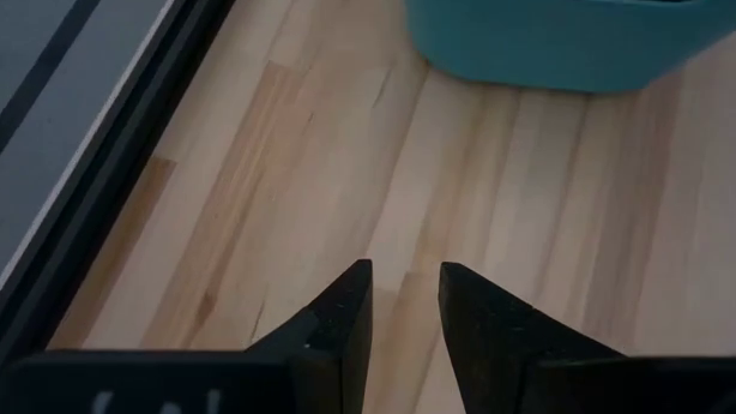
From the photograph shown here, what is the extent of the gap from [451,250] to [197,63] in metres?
0.183

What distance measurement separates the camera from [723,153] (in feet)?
0.696

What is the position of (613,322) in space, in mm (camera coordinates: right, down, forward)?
(123, 58, 189)

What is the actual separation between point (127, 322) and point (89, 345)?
20mm

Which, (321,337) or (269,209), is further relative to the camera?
(269,209)

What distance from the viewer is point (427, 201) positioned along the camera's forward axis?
0.208 m

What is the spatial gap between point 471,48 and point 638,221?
12.7 centimetres

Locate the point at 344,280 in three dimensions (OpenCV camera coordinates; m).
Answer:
(-0.005, 0.017, 0.091)

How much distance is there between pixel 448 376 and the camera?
184mm

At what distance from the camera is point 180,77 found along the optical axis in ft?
0.737

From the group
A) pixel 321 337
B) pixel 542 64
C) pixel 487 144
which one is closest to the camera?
pixel 321 337

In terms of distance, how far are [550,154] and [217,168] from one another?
0.608ft

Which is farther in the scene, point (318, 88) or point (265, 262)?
point (318, 88)

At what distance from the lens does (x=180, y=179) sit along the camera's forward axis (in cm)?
21.4

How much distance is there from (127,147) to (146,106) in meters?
0.024

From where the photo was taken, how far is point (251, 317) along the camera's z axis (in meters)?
0.193

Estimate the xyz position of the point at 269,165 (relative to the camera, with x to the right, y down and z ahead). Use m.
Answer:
(-0.055, -0.023, 0.216)

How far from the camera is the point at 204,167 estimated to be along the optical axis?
8.51 inches

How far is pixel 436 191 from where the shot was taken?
210 millimetres

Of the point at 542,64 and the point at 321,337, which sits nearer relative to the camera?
the point at 321,337

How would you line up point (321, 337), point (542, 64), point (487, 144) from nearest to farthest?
1. point (321, 337)
2. point (542, 64)
3. point (487, 144)

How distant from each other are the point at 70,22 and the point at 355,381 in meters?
0.279

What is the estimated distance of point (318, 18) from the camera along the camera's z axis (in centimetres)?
24.2
